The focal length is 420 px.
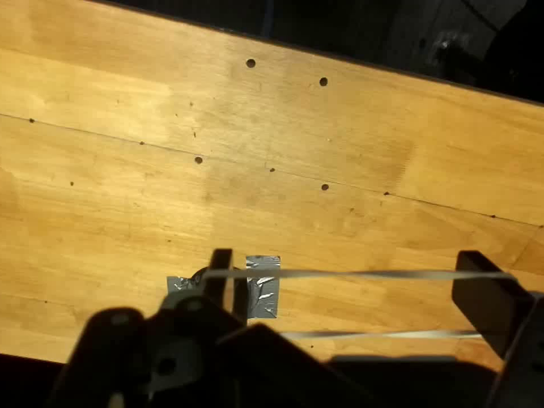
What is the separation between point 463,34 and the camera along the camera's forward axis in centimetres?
130.6

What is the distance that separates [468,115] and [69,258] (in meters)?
0.554

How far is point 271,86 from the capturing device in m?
0.453

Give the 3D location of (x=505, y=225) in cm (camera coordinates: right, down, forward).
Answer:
(30.2, 2.8, 54.1)

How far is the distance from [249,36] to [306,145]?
0.443 feet

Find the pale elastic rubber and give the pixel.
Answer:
(355,274)

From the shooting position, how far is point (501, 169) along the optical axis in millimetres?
498

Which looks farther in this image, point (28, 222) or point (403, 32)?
point (403, 32)

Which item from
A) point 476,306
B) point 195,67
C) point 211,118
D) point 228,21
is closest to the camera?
point 476,306

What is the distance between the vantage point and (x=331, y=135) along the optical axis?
481 mm

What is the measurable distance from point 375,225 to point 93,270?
0.409 m

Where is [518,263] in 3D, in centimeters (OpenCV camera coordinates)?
(33.7, 8.1, 57.3)

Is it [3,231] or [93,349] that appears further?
[3,231]

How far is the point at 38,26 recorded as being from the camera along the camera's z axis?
0.425 m

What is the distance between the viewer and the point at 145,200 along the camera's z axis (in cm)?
53.8

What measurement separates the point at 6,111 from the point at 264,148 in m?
0.301

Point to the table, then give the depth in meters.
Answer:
(123, 221), 0.557 meters

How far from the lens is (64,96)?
0.464m

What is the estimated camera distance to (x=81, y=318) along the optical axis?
66.3cm
